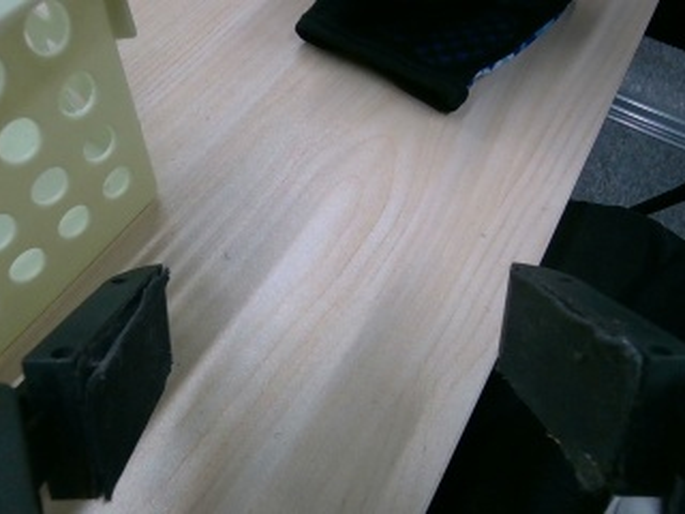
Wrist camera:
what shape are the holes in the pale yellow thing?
round

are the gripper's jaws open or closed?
open

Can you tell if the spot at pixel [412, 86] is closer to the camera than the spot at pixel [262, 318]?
no

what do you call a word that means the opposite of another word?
an antonym

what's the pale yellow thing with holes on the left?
it looks like a plastic basket or bin.

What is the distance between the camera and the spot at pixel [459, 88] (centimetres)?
16.4

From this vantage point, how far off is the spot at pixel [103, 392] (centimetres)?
6.3

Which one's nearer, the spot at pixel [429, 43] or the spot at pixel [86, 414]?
spot at pixel [86, 414]

